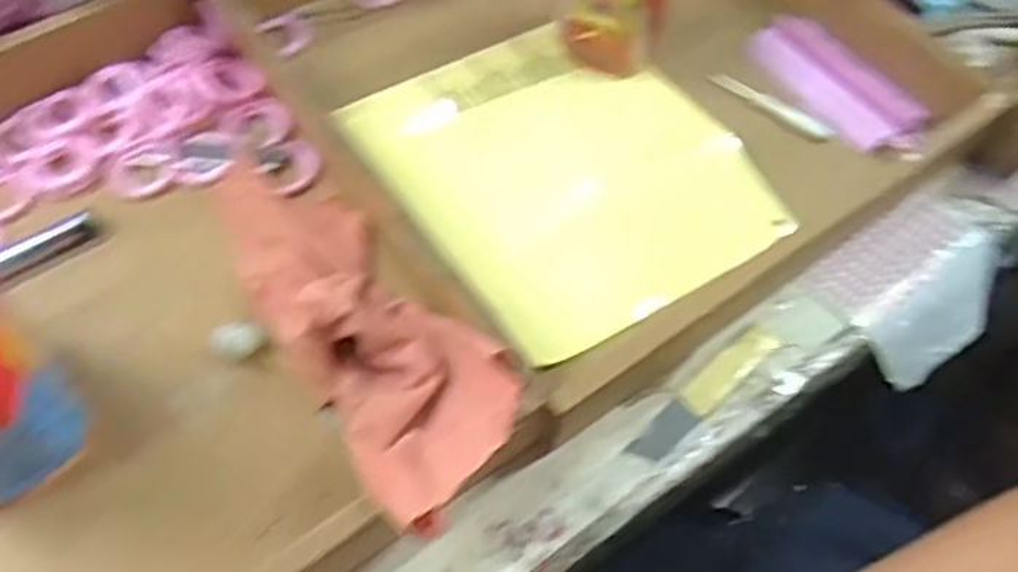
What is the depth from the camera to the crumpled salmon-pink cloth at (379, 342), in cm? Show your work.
Edge pixels: (212, 188), (496, 452)
Actual span across the view ≈ 20.2 cm
Span in the image = sqrt((496 - 212)^2 + (452 - 188)^2) = 388 px
Focal length ≈ 820 px
Distance from the camera = focal length * actual span / span in the image = 820 * 20.2 / 388 = 42.7 cm
